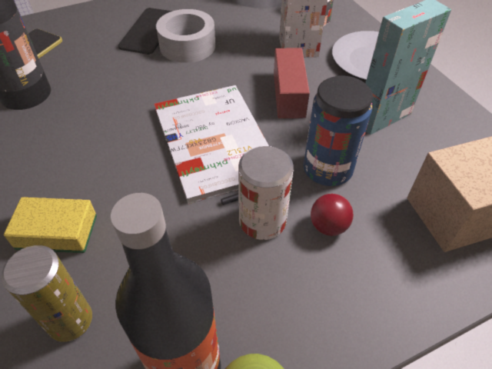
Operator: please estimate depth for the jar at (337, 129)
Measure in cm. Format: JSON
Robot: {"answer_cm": 56.8}
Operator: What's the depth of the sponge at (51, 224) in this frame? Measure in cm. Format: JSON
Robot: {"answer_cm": 57.4}
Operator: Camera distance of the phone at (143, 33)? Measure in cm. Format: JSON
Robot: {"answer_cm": 90.3}
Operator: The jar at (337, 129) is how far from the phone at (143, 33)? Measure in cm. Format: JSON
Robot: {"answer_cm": 52.4}
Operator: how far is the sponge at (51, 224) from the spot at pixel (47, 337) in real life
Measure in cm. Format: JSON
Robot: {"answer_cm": 14.0}
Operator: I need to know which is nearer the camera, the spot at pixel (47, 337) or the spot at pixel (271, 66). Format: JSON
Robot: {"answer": "spot at pixel (47, 337)"}
